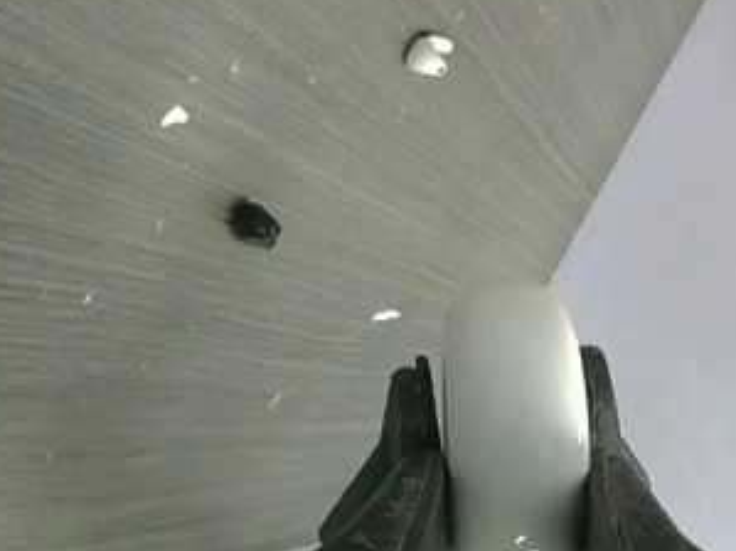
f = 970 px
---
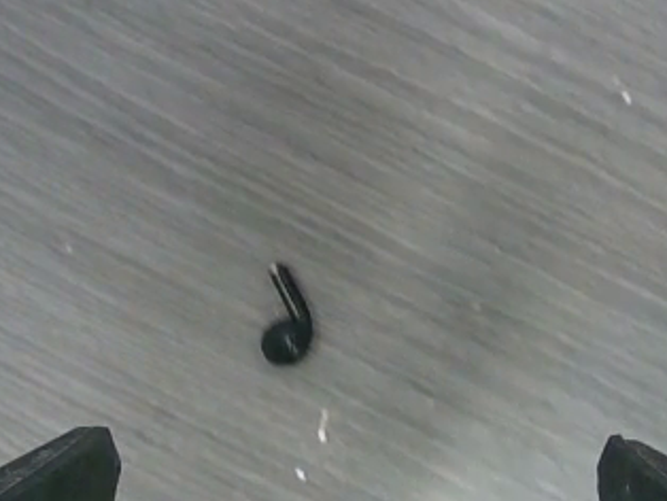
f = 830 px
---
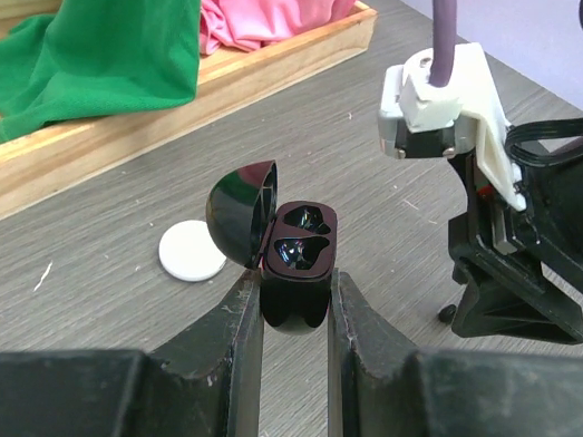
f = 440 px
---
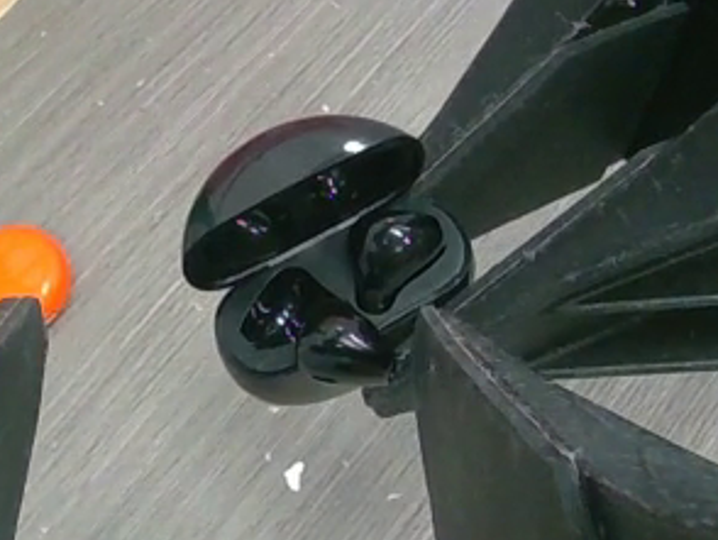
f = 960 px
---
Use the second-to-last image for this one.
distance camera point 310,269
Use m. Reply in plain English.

The z-distance from the camera to point 310,269 is 0.121 m.

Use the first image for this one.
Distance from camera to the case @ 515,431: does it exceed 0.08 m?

Yes.

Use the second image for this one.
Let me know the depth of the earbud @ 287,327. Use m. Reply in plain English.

The camera depth at the earbud @ 287,327 is 0.264 m.

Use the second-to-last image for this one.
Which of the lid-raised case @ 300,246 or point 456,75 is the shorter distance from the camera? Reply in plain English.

Between the lid-raised case @ 300,246 and point 456,75, the one closer to the camera is the lid-raised case @ 300,246.

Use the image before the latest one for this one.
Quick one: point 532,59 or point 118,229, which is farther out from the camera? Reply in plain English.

From the camera's viewpoint, the farther of point 118,229 and point 532,59 is point 532,59.

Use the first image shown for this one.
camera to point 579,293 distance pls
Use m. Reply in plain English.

The camera depth at point 579,293 is 0.808 m.

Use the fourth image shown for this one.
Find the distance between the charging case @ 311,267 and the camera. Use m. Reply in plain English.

The camera sees the charging case @ 311,267 at a depth of 0.169 m.

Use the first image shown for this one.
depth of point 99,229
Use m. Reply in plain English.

The photo places point 99,229 at a depth of 0.309 m.

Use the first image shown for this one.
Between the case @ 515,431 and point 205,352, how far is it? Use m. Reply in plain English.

The case @ 515,431 lies at a distance from point 205,352 of about 0.276 m.

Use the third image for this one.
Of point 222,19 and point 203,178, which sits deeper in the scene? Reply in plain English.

Between point 222,19 and point 203,178, the more distant from the lens is point 222,19.

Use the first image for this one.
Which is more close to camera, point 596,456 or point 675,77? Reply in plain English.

Of point 596,456 and point 675,77, nearest the camera position is point 596,456.

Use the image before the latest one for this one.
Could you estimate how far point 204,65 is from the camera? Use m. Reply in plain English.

The depth of point 204,65 is 0.495 m.

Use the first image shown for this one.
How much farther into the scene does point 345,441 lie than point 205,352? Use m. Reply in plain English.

The extra depth of point 345,441 over point 205,352 is 0.177 m.

